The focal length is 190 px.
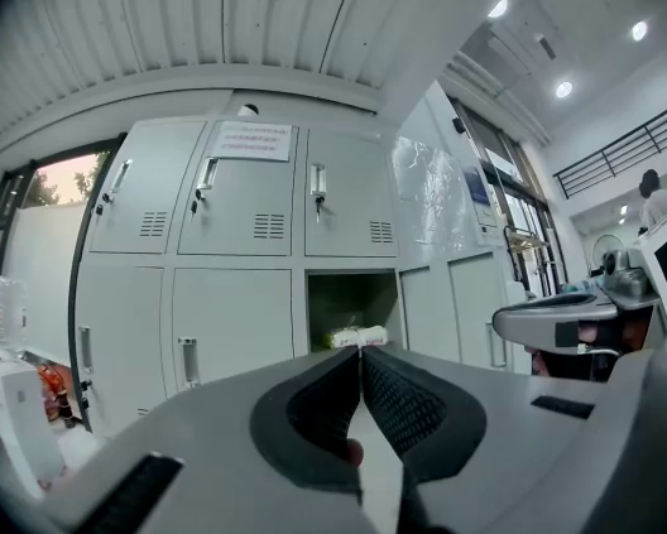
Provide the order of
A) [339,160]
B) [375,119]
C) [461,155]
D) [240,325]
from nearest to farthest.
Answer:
[240,325] → [339,160] → [375,119] → [461,155]

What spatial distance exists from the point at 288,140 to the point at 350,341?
566 mm

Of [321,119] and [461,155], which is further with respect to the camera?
[461,155]

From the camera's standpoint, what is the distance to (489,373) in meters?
0.060

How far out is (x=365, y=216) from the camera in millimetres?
495

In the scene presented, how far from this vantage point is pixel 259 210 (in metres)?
0.428

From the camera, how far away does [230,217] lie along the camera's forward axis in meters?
0.408

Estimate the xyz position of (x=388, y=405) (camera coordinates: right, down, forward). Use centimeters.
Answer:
(2.5, 6.9, 8.0)

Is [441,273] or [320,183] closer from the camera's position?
[441,273]

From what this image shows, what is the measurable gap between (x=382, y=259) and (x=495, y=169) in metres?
3.497

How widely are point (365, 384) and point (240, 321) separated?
0.344 meters

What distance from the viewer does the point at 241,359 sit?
35.7cm

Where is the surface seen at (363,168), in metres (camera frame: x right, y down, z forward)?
(0.086, -0.300, 0.530)

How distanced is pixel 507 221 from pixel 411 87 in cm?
241.4

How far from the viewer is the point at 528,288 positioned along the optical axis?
73.86 inches

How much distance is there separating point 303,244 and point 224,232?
18.1 centimetres

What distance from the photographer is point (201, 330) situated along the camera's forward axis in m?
0.348

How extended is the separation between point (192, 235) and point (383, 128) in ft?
5.098

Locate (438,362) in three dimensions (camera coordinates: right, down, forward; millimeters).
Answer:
(49, 47, 79)

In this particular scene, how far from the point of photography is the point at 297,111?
1080 mm

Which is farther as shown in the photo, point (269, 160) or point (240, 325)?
point (269, 160)

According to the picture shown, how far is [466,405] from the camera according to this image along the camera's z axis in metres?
0.046

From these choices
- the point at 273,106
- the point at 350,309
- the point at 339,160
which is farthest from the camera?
the point at 273,106
